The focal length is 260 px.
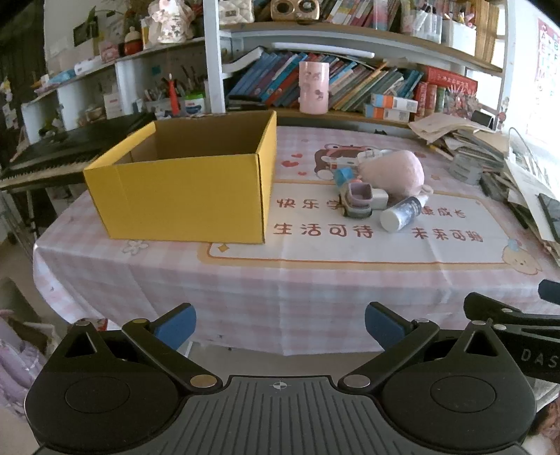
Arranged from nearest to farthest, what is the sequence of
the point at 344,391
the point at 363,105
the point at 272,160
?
the point at 344,391 < the point at 272,160 < the point at 363,105

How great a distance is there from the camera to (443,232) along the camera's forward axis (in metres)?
0.35

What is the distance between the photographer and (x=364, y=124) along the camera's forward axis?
0.76 m

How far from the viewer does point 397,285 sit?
10.72 inches

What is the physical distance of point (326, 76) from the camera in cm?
63.6

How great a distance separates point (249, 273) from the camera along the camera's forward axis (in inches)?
11.40

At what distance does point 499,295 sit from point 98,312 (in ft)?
2.29

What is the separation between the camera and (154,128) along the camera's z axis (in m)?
0.42

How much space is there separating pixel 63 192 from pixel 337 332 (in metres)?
1.51

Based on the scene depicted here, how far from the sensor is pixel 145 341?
0.08 meters

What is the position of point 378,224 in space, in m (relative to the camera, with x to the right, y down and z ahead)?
(0.139, -0.023, 0.357)

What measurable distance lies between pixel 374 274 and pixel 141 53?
38.59 inches

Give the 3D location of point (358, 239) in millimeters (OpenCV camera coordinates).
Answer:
(101, -2, 333)

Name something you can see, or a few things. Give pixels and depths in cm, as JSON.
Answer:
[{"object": "yellow box", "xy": [186, 179], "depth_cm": 26.8}, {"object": "table", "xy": [245, 298], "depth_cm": 30.3}]

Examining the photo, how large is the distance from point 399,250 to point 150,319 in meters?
0.39

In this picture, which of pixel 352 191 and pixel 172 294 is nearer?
pixel 172 294

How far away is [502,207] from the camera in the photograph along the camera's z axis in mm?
412

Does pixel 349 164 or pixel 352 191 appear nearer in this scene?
pixel 352 191
